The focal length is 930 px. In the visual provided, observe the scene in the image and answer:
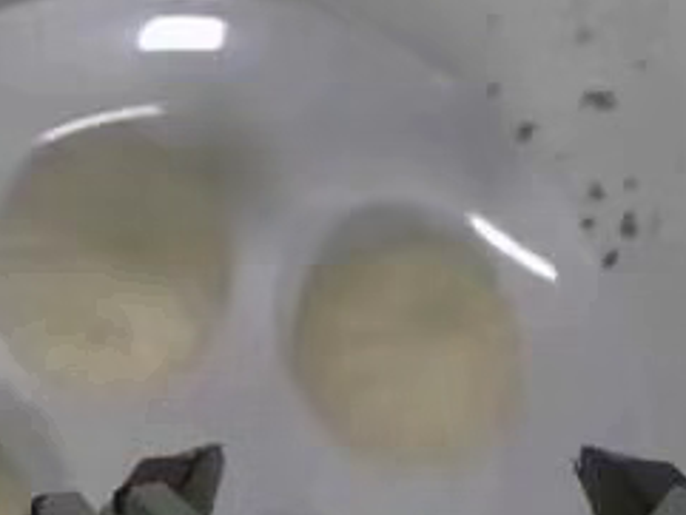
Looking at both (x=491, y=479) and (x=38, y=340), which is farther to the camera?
(x=491, y=479)

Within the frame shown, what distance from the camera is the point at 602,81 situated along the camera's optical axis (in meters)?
0.37

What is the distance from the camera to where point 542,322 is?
343 millimetres

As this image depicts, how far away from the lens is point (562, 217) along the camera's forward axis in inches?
13.57

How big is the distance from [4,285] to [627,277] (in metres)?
0.23

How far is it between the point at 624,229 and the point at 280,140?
14.3 centimetres

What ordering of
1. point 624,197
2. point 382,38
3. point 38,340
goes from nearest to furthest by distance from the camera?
point 38,340, point 382,38, point 624,197

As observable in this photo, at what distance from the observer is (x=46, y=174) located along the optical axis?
30.3cm

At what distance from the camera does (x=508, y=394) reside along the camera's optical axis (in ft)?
1.11

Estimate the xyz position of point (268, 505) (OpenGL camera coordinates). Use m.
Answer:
(-0.025, -0.083, -0.314)

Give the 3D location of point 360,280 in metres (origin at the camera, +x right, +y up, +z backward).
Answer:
(0.006, -0.008, -0.329)

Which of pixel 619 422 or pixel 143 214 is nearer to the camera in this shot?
pixel 143 214

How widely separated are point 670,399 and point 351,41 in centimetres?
18.5

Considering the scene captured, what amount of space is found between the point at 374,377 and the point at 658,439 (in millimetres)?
118

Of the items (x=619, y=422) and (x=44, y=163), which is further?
(x=619, y=422)

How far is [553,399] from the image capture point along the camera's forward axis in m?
0.34

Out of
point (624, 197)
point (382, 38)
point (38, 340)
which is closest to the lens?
point (38, 340)

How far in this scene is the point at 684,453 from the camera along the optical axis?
36.4 centimetres

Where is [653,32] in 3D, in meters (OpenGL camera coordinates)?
(0.128, 0.092, -0.379)

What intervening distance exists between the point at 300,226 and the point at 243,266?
0.02m

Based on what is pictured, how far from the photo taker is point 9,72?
0.30 m

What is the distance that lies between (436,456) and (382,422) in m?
0.02

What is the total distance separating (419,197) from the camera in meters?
0.34
